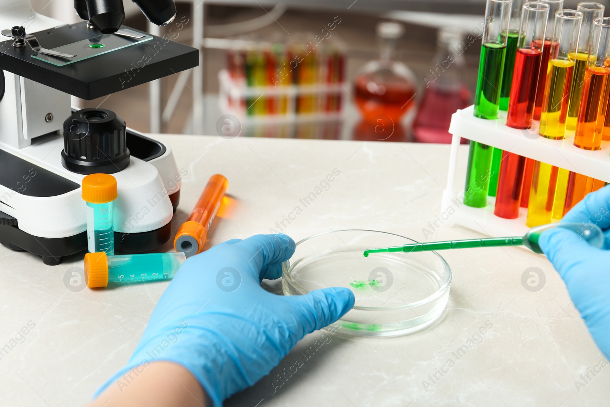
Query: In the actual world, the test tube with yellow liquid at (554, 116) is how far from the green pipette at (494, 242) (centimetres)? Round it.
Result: 10 centimetres
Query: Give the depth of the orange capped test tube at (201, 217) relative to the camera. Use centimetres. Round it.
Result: 61 centimetres
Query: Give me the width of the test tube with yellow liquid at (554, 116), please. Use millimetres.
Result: 15 millimetres
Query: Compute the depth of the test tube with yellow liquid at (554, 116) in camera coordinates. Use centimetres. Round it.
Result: 58 centimetres
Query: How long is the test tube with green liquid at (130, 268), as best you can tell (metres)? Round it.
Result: 0.06 metres
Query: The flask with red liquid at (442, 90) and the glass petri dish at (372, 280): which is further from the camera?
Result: the flask with red liquid
